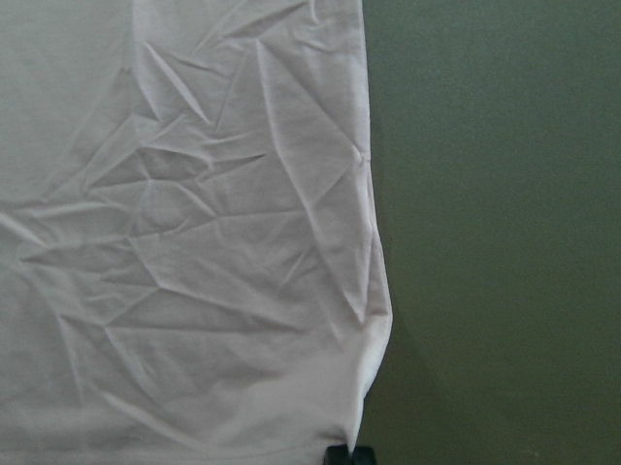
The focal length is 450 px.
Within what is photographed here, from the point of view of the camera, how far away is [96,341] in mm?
207

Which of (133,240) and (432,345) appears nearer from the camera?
(432,345)

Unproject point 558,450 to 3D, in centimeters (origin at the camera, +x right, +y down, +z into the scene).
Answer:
(9.8, 8.8, 17.8)

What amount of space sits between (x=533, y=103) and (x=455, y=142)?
0.037 m

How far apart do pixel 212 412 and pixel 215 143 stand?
0.397ft

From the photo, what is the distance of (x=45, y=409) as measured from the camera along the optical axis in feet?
0.678

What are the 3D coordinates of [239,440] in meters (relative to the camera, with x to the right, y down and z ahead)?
(-0.031, 0.090, 0.192)

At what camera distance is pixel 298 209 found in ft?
0.662

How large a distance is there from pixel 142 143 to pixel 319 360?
0.131 m

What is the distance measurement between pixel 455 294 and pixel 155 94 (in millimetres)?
166

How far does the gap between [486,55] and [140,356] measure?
206 mm

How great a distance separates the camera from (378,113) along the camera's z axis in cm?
20.2

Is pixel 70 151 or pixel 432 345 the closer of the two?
pixel 432 345

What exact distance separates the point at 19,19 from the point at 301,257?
0.190 metres

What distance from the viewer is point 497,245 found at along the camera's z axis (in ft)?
0.621

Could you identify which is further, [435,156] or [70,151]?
[70,151]

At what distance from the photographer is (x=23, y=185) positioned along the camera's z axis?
0.219m

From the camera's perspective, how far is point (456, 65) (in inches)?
7.86

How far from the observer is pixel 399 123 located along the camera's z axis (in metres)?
0.200

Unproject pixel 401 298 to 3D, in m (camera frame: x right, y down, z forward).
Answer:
(0.038, 0.029, 0.192)

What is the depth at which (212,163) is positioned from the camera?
209 millimetres
